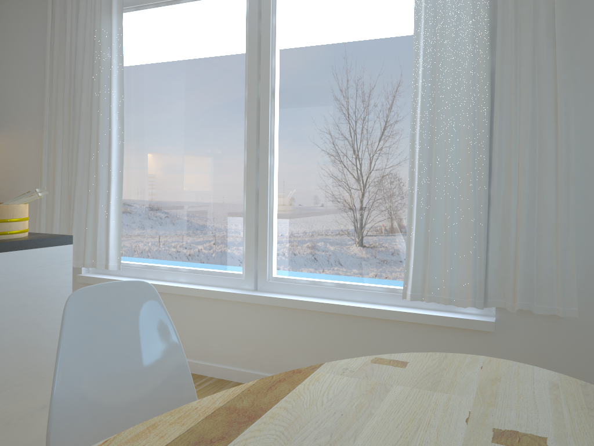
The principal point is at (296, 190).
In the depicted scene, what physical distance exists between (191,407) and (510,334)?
6.31ft

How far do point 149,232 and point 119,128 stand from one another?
0.72 meters

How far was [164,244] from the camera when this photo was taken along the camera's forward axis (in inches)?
135

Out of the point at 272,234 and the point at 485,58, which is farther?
the point at 272,234

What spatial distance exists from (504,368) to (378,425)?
49cm

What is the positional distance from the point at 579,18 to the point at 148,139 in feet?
8.58

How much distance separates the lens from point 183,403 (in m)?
1.49

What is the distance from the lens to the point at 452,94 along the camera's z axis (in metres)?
2.50

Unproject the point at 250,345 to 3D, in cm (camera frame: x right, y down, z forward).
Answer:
(-28, 92, 306)

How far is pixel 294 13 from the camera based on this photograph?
10.0ft

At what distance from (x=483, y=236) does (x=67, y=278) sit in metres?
1.89

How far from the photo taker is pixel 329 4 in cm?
296

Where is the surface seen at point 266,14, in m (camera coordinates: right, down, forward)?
(-0.18, -1.06, 3.09)

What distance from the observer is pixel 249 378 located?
3058mm

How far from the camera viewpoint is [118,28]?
11.3 feet

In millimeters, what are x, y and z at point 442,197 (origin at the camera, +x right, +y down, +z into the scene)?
(714, 35, 2513)

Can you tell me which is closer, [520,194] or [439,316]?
[520,194]

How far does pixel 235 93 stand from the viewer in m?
3.22

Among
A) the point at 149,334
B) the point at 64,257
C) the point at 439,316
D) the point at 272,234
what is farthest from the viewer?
the point at 272,234

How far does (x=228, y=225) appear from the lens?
3235 millimetres

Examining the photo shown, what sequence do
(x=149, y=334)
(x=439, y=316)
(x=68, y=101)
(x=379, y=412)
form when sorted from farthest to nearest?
1. (x=68, y=101)
2. (x=439, y=316)
3. (x=149, y=334)
4. (x=379, y=412)

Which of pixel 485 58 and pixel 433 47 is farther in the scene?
pixel 433 47

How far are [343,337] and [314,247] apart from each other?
0.53m
